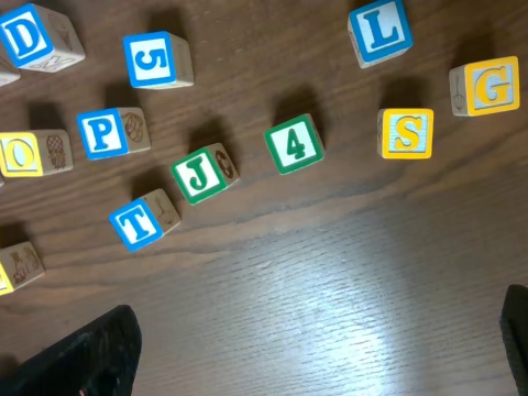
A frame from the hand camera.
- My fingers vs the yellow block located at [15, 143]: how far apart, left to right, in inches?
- Estimate: 7.7 inches left.
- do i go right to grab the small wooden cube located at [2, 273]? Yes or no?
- no
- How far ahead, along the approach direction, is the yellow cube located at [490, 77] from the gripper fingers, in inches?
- That'd be 5.6 inches.
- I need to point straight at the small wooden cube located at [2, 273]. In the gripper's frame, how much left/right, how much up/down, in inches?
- The gripper should go 8.9 inches left and 3.5 inches down.
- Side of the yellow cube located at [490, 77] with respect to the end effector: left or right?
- I'd say right.
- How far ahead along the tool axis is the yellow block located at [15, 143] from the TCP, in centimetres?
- Roughly 15.6 centimetres.
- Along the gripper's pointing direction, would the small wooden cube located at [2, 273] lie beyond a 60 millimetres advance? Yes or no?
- yes
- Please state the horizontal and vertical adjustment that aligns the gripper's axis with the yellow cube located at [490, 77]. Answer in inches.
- In gripper coordinates, pointing the fingers straight at the yellow cube located at [490, 77] calls for a shift of 4.1 inches right and 1.9 inches up.
